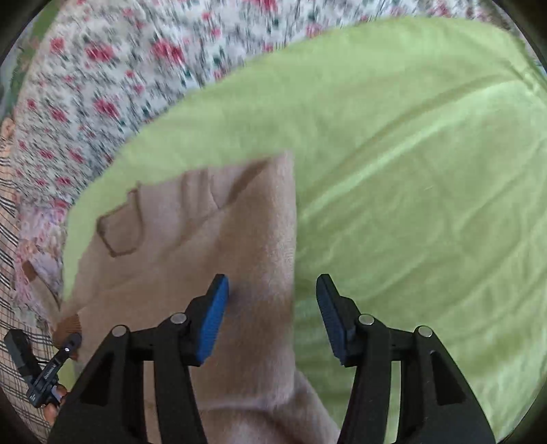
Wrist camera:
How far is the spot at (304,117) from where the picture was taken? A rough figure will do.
6 inches

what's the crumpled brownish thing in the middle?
a piece of cloth

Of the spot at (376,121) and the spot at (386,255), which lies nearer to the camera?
The spot at (386,255)

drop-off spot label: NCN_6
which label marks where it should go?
it should go to the spot labelled NCN_6.

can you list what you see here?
brownish cloth, green fabric, floral fabric, black gripper fingers

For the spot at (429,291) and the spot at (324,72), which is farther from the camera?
The spot at (324,72)

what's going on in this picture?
a black gripper is held over a crumpled brownish cloth lying on green fabric, with floral fabric around the edge.

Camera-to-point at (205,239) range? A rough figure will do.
6 inches

